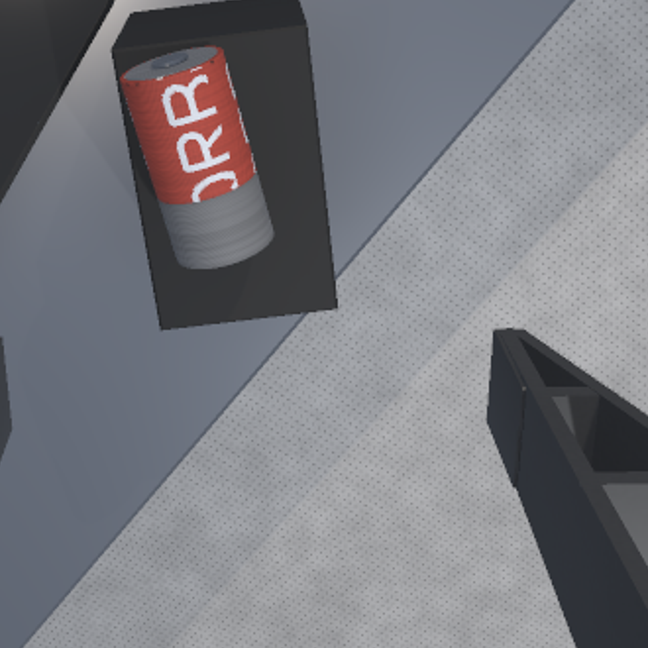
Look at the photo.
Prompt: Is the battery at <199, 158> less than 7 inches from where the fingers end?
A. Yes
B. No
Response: A. Yes

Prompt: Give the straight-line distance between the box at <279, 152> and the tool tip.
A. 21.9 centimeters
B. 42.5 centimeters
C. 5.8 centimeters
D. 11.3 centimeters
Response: D. 11.3 centimeters

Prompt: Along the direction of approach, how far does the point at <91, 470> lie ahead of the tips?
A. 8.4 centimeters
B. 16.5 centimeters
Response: B. 16.5 centimeters

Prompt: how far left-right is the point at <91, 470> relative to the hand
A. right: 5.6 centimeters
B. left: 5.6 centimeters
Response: B. left: 5.6 centimeters

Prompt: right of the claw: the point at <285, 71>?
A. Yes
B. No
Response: A. Yes

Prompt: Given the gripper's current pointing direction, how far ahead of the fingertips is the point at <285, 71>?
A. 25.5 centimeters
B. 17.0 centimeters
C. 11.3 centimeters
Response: C. 11.3 centimeters

